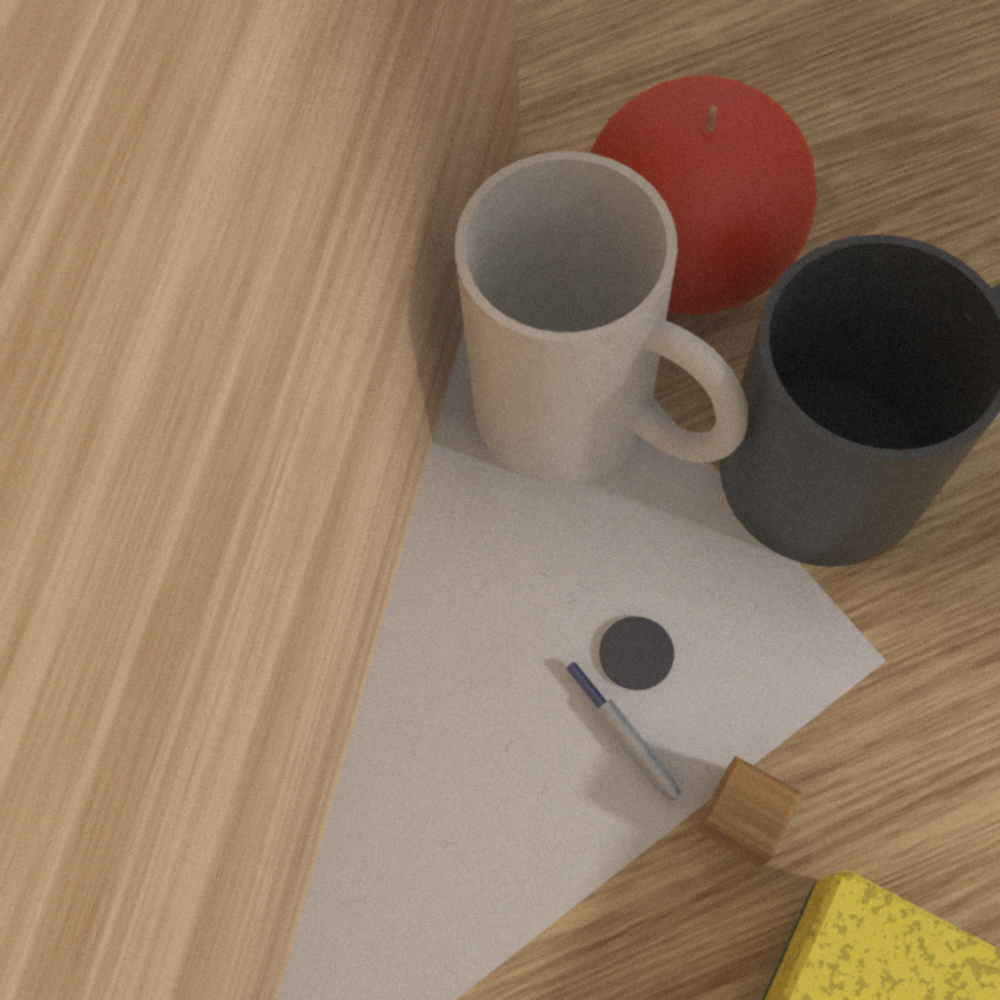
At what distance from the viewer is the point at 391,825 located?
1.393 ft

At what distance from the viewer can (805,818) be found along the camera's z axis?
421mm

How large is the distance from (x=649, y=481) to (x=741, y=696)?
84 mm

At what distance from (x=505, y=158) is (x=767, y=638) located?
0.696ft

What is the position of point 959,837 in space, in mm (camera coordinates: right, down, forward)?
(149, 109, 417)

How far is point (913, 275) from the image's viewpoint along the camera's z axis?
401 millimetres

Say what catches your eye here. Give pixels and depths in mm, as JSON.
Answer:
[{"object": "mug", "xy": [578, 276], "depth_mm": 451}, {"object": "cube", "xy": [749, 812], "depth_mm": 399}]

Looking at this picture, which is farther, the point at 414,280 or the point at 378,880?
the point at 378,880

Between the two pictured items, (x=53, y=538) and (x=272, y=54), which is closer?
(x=53, y=538)

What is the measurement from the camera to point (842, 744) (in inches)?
16.91

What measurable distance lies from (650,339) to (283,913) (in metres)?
0.20

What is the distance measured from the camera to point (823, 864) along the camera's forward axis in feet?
1.36

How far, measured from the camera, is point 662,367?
0.48m

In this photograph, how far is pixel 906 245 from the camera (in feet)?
1.28

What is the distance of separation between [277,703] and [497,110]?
0.24m

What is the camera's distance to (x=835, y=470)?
0.38m

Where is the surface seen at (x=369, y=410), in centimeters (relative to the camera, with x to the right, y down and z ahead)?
(-3.7, -2.5, 36.6)
